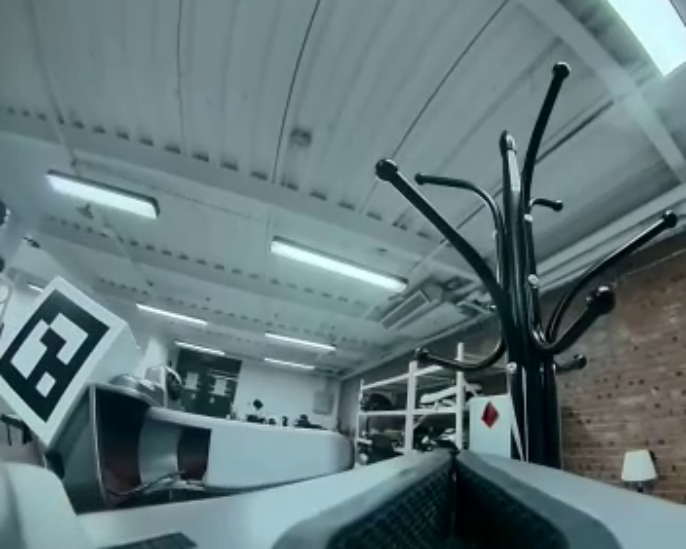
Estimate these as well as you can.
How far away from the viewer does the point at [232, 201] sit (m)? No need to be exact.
2.69 metres

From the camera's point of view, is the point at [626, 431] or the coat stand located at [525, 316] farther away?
The point at [626, 431]

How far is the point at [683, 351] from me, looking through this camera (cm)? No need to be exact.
93 centimetres

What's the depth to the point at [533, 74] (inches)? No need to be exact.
45 inches

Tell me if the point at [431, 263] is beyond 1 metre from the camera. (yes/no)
Yes

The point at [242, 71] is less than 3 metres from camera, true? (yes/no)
Yes

